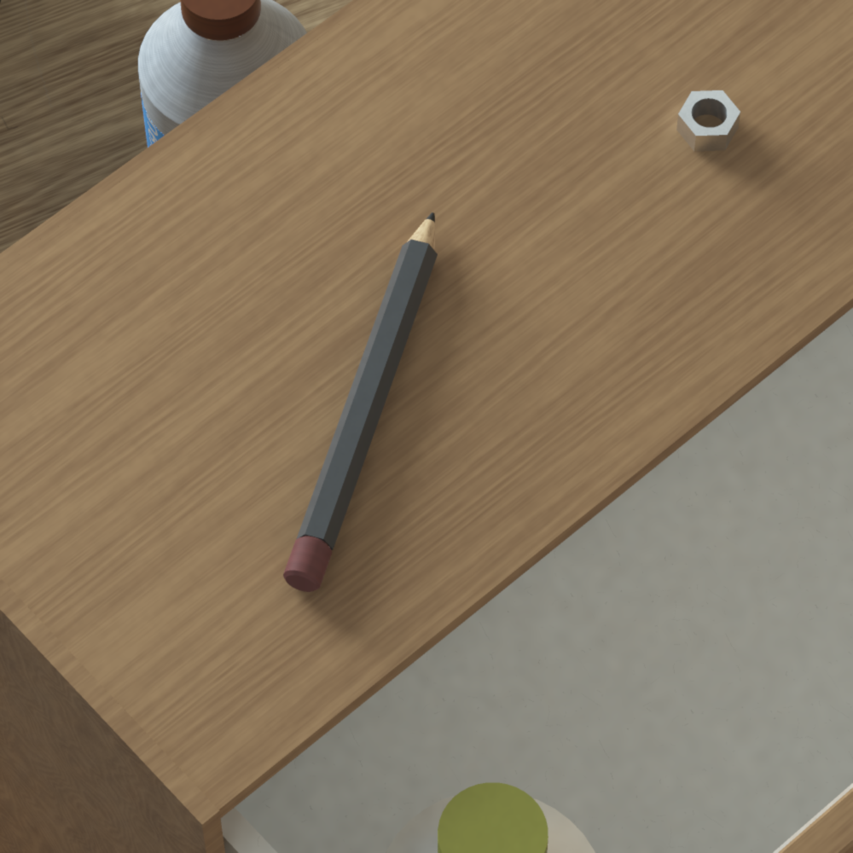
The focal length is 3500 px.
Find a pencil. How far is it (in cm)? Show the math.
Pixel: (362, 411)
Edges: (348, 395), (382, 407)
Apparent span = sqrt((382 - 348)^2 + (407 - 395)^2) = 36 px
Actual span: about 1.0 cm
Depth = focal length * actual span / apparent span = 3500 * 1.0 / 36 = 97.2 cm
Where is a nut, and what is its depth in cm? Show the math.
Pixel: (708, 107)
Edges: (677, 121), (739, 121)
Apparent span = 739 - 677 = 62 px
Actual span: about 1.8 cm
Depth = focal length * actual span / apparent span = 3500 * 1.8 / 62 = 101.6 cm
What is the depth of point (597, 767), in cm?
111.9
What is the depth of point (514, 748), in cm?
112.2
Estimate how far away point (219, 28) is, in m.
1.296
